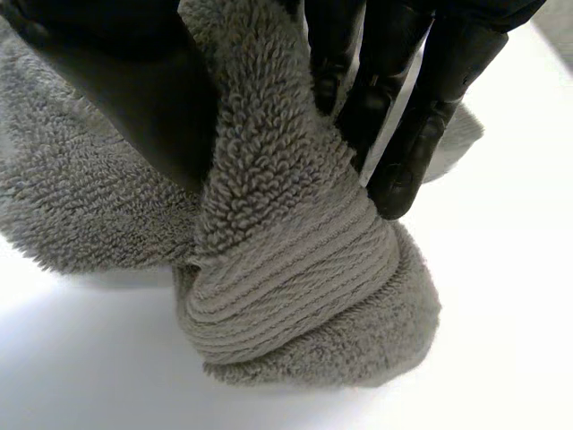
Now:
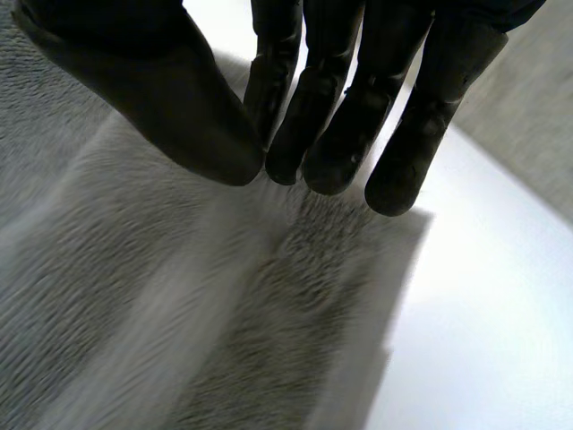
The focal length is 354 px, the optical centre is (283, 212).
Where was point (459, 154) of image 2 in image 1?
[557, 89]
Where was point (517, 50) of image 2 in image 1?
out of view
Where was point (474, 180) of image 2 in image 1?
[566, 118]
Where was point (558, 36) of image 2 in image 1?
out of view
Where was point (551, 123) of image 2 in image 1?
out of view
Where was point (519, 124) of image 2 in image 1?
out of view
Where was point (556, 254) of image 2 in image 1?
out of view
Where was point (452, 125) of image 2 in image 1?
[558, 57]
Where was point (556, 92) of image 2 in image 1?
out of view
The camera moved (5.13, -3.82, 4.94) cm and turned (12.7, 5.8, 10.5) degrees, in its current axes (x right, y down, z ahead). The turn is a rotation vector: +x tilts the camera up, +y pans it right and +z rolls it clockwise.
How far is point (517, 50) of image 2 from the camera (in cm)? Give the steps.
Match in image 1: out of view, so can't triangulate
Estimated depth ≈ 53.3 cm
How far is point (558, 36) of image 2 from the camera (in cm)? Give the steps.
Match in image 1: out of view, so can't triangulate
Estimated depth ≈ 49.6 cm
